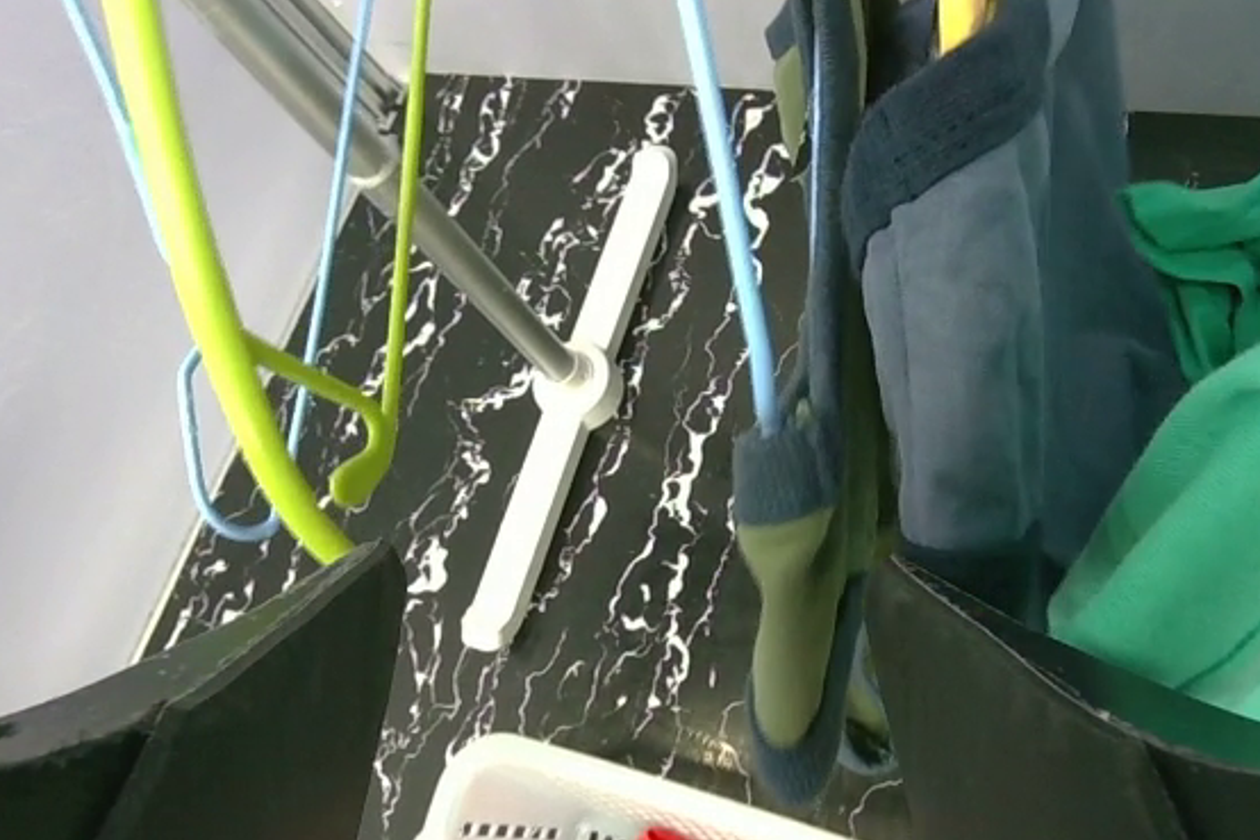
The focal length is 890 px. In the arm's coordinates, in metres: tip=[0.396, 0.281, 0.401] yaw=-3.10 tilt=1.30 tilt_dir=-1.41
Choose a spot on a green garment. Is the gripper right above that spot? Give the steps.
Green garment: pixel (1240, 253)
Going straight down, the gripper lands at: (909, 754)
Gap right in the image ≈ 0.188 m
Gap up in the image ≈ 0.207 m
Image right, in the arm's axes = (cos(yaw), sin(yaw)) = (cos(-3.10), sin(-3.10)) = (-0.999, -0.042)
Image up, in the arm's axes = (-sin(yaw), cos(yaw)) = (0.042, -0.999)
Move = gap right · image right + gap up · image up = 0.188 · (-0.999, -0.042) + 0.207 · (0.042, -0.999) = (-0.179, -0.215) m
Target = tip + move = (0.396, 0.281) + (-0.179, -0.215) = (0.217, 0.066) m
Length of the move = √((-0.179)² + (-0.215)²) = 0.280 m
Lined up (within 0.02 m)? 0.280 ≥ 0.02, so no
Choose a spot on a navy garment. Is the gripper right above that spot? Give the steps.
Navy garment: pixel (976, 294)
Going straight down, the gripper lands at: (909, 754)
Gap right in the image ≈ 0.061 m
Gap up in the image ≈ 0.025 m
Image right, in the arm's axes = (cos(yaw), sin(yaw)) = (cos(-3.10), sin(-3.10)) = (-0.999, -0.042)
Image up, in the arm's axes = (-sin(yaw), cos(yaw)) = (0.042, -0.999)
Move = gap right · image right + gap up · image up = 0.061 · (-0.999, -0.042) + 0.025 · (0.042, -0.999) = (-0.060, -0.028) m
Target = tip + move = (0.396, 0.281) + (-0.060, -0.028) = (0.336, 0.253) m
Length of the move = √((-0.060)² + (-0.028)²) = 0.066 m
Lined up (within 0.02 m)? 0.066 ≥ 0.02, so no
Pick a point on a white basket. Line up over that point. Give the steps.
White basket: pixel (531, 825)
Going straight down, the gripper lands at: (909, 754)
Gap right in the image ≈ -0.203 m
Gap up in the image ≈ -0.034 m
Image right, in the arm's axes = (cos(yaw), sin(yaw)) = (cos(-3.10), sin(-3.10)) = (-0.999, -0.042)
Image up, in the arm's axes = (-sin(yaw), cos(yaw)) = (0.042, -0.999)
Move = gap right · image right + gap up · image up = -0.203 · (-0.999, -0.042) + (-0.034) · (0.042, -0.999) = (0.201, 0.042) m
Target = tip + move = (0.396, 0.281) + (0.201, 0.042) = (0.597, 0.323) m
Length of the move = √(0.201² + 0.042²) = 0.205 m
Lined up to begin with (within 0.02 m)? 0.205 ≥ 0.02, so no
